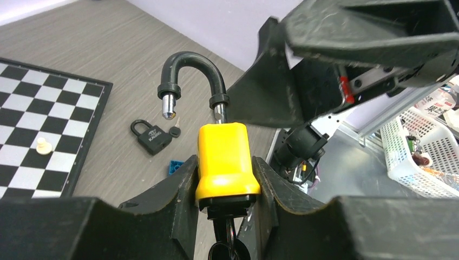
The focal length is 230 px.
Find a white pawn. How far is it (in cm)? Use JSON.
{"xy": [40, 144], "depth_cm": 38.6}
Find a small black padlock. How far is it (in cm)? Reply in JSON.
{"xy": [150, 136], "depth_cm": 49.2}
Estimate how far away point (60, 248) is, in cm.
3.1
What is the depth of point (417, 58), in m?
0.106
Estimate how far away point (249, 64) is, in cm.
79.7
